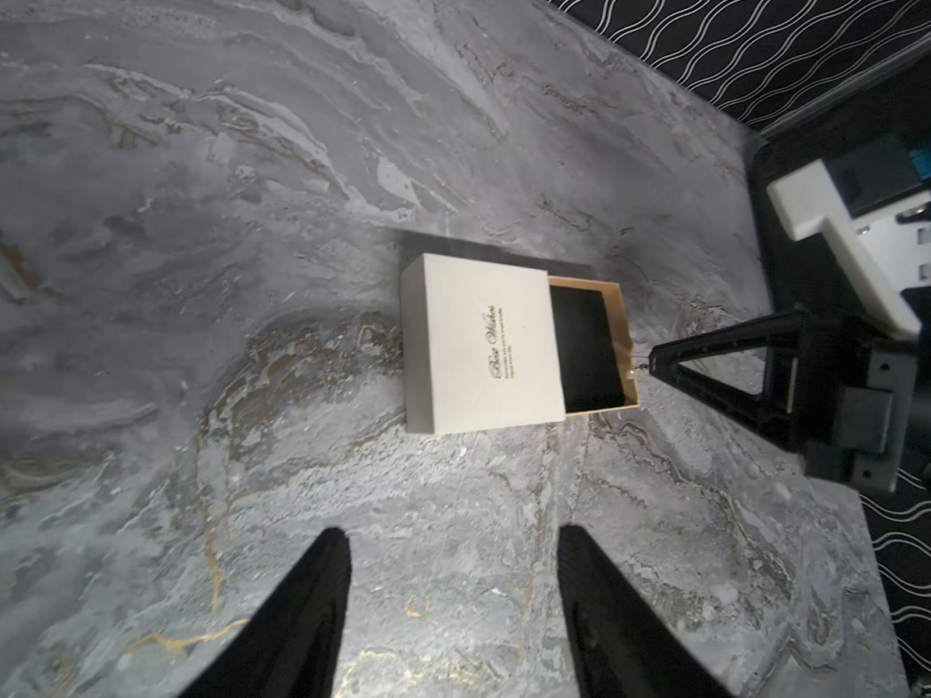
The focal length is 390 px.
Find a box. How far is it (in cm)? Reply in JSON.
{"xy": [516, 340], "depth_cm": 23.4}
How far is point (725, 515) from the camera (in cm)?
36.3
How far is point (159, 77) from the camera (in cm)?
19.7
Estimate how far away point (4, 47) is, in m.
0.169
